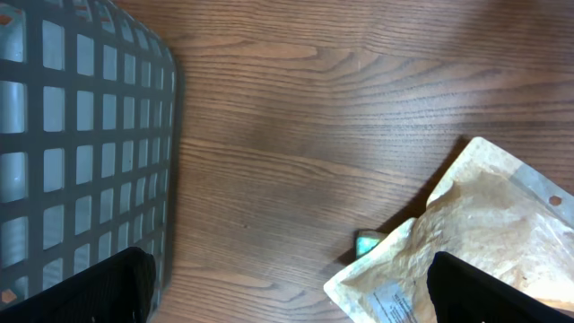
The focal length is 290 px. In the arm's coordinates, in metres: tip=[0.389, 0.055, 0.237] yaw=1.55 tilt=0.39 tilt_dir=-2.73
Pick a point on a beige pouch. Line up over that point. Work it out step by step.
Beige pouch: pixel (491, 221)
Where the gripper would land: (323, 171)
Offset right in the image ≈ 0.142 m
Offset up in the image ≈ -0.026 m
Image right, in the arm's axes = (cos(yaw), sin(yaw)) = (cos(1.55), sin(1.55)) = (0.021, 1.000)
Image up, in the arm's axes = (-sin(yaw), cos(yaw)) = (-1.000, 0.021)
Move = offset right × image right + offset up × image up = 0.142 × (0.021, 1.000) + (-0.026) × (-1.000, 0.021) = (0.029, 0.141) m
Target = tip + move = (0.389, 0.055) + (0.029, 0.141) = (0.418, 0.196) m
Distance to move = √(0.029² + 0.141²) = 0.144 m
Already lined up (within 0.02 m)? 0.144 ≥ 0.02, so no
